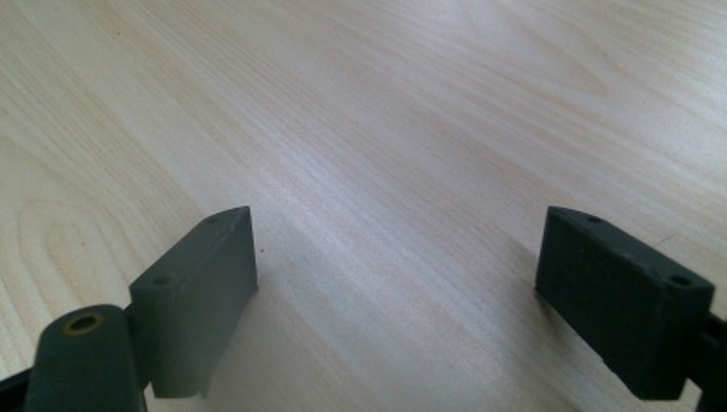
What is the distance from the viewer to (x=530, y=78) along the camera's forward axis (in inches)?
5.56

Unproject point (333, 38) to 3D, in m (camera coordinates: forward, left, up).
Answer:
(0.153, 0.012, 0.069)

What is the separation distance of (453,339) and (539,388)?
0.023 m

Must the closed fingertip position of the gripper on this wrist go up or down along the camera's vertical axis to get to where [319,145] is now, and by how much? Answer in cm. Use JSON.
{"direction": "up", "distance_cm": 2.7}

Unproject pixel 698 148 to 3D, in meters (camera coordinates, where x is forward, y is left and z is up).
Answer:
(0.125, -0.113, 0.019)

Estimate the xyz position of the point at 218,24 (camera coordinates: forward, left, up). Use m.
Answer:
(0.158, 0.062, 0.077)

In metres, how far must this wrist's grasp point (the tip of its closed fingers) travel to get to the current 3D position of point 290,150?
0.044

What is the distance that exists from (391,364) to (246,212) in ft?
0.170

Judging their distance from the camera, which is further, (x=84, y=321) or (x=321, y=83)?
(x=321, y=83)

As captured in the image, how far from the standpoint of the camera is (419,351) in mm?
95

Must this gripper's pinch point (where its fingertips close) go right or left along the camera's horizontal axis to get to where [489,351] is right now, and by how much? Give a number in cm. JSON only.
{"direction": "right", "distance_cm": 2.3}

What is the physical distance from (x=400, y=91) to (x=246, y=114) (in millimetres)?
57

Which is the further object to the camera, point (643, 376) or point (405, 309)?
point (405, 309)

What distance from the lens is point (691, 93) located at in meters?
0.137

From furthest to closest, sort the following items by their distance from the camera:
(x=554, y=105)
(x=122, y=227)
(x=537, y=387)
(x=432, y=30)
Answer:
(x=432, y=30) → (x=554, y=105) → (x=122, y=227) → (x=537, y=387)

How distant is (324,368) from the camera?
0.305ft

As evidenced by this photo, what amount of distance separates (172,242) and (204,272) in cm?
5.1

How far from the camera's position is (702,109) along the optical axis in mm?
133

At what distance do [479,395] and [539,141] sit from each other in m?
0.084

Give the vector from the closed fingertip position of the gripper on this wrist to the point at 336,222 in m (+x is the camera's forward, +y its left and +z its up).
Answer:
(0.000, 0.017, 0.002)

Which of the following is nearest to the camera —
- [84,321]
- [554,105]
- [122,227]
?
[84,321]

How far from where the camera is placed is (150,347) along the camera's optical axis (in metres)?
0.060

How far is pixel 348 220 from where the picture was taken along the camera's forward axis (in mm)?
113

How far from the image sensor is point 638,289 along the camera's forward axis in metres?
0.061

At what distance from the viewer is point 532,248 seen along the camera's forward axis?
4.25 inches

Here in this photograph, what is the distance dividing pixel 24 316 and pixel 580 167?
0.553ft

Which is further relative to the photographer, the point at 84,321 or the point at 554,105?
the point at 554,105
